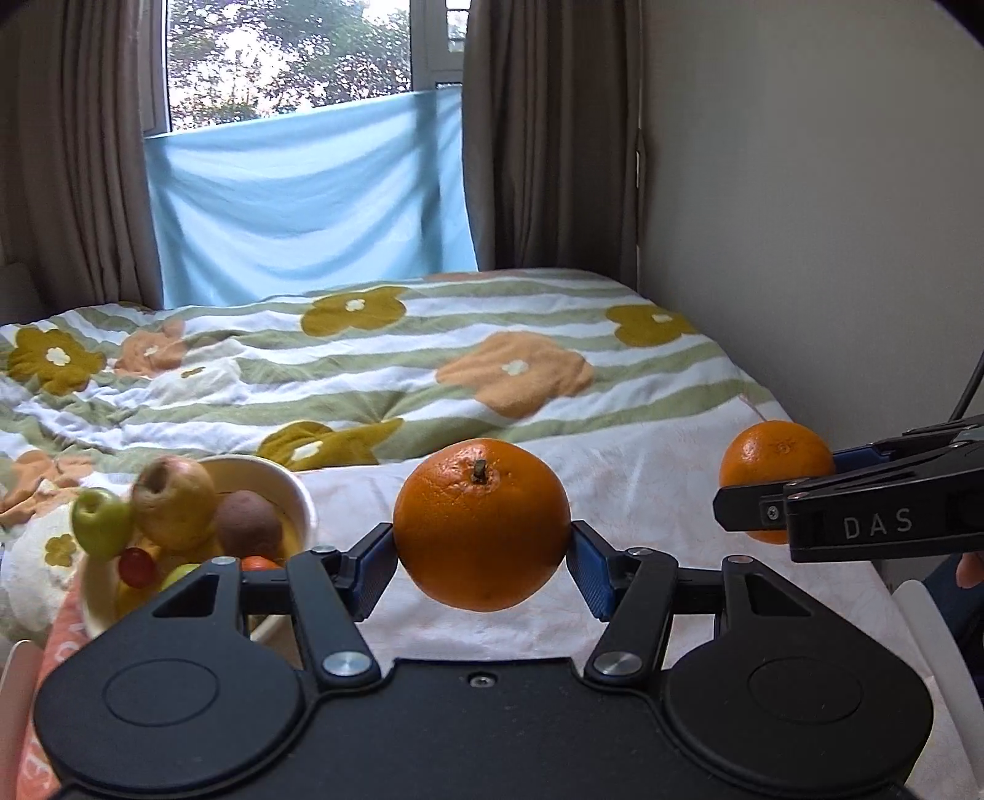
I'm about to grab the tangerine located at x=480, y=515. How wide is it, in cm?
Around 5.3cm
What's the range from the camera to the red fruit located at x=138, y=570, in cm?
Around 25.4cm
